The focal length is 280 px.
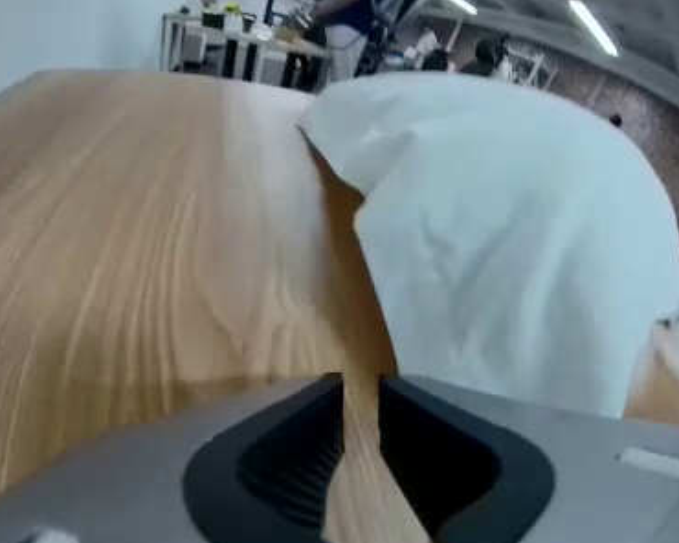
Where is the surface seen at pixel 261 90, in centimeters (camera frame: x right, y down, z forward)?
(-14.1, -31.2, 41.6)

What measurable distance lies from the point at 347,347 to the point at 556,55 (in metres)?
6.205

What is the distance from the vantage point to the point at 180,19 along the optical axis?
1.651m

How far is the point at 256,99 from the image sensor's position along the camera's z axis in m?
0.380

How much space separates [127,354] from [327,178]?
229mm

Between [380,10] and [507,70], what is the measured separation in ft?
10.267

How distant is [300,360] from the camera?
14.4 cm

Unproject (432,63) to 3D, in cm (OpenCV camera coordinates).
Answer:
(127.6, -290.1, 310.3)

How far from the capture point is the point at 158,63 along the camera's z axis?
1.872m

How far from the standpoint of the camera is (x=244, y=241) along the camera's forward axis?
0.612ft

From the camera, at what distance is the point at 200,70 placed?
2.828m

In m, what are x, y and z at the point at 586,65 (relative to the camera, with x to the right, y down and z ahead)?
(4.078, -3.339, 2.811)

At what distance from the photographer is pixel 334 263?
0.651 ft

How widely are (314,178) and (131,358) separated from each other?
0.712 feet

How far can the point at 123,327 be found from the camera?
12.3 centimetres

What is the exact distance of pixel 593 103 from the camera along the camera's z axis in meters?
2.914

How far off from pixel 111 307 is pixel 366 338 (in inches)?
5.67
